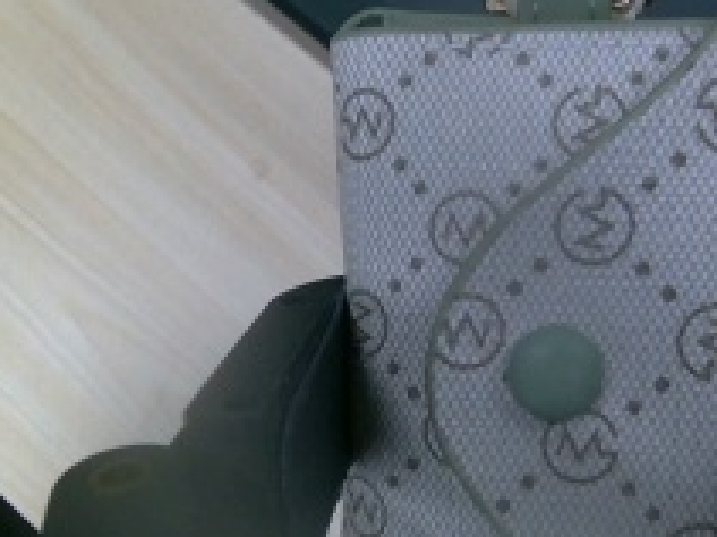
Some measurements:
Q: Depth ordering question: the spot at pixel (232, 290) in front of the spot at pixel (606, 321) relative to the camera?
A: No.
Q: Can you see whether the spot at pixel (654, 525) or the spot at pixel (134, 260) is farther from the camera?
A: The spot at pixel (134, 260).
Q: Compute the depth of the spot at pixel (283, 283) in camera coordinates. No need to be exact. Don't use digits.
A: Two hundred thirty-nine millimetres.
